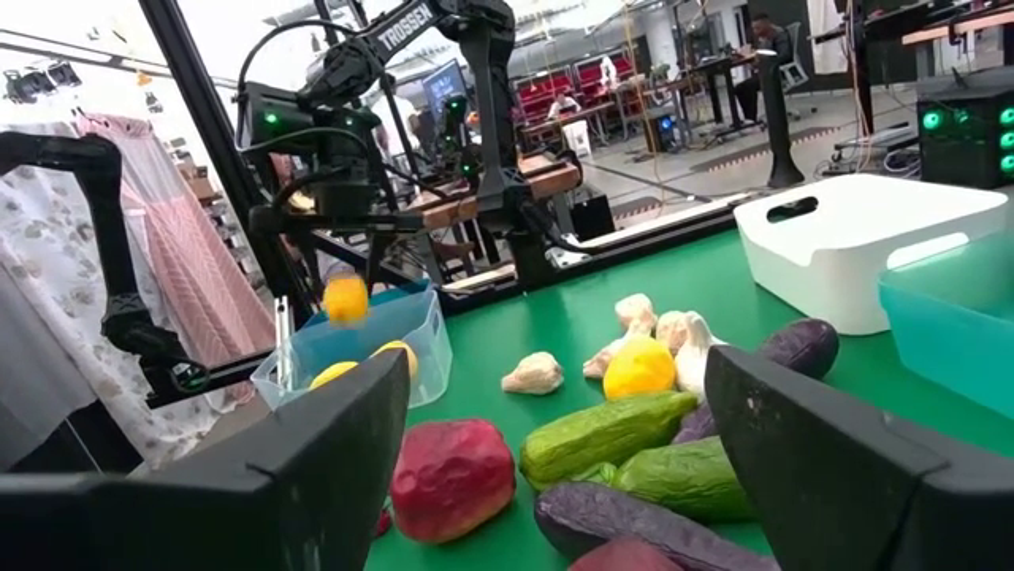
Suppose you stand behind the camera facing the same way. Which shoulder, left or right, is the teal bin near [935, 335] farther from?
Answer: left
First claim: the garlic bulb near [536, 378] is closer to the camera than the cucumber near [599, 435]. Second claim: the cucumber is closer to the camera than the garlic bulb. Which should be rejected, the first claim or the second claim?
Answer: the first claim
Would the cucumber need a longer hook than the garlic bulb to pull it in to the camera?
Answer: no
